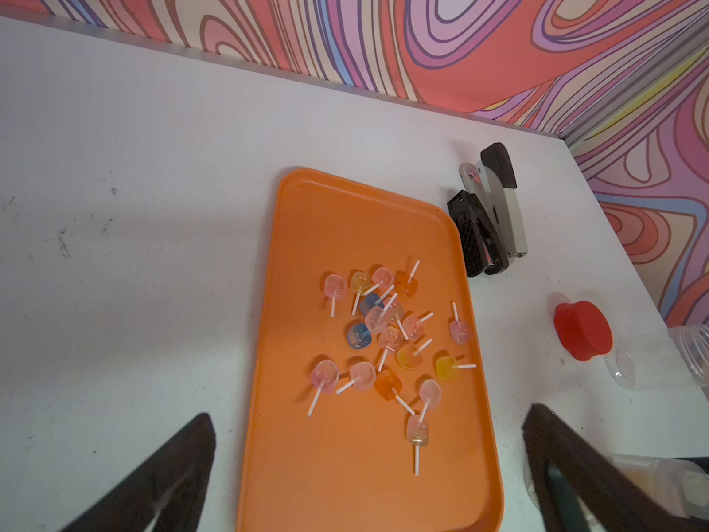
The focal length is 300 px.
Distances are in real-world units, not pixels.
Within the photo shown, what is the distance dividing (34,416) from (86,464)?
0.041m

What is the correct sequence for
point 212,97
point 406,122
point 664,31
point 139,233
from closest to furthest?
point 139,233, point 212,97, point 406,122, point 664,31

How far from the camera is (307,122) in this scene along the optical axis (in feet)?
1.179

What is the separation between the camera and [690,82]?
1.706 ft

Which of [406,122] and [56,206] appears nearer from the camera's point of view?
[56,206]

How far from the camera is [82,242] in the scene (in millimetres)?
223

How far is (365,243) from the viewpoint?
12.68 inches

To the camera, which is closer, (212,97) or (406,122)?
(212,97)

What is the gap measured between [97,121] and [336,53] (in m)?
0.291

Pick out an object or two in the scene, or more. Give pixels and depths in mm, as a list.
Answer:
- stapler [492, 216]: 401 mm

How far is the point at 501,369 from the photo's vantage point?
336 mm

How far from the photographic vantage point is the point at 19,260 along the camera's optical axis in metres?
0.204

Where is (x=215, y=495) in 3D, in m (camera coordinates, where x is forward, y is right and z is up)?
(0.199, -0.091, -0.141)

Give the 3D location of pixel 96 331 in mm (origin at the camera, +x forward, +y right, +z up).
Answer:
(207, -177, -42)

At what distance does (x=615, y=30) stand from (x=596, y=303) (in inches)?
16.48

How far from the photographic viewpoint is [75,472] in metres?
0.179

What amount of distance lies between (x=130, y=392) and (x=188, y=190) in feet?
0.518

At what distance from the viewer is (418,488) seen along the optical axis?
9.84 inches
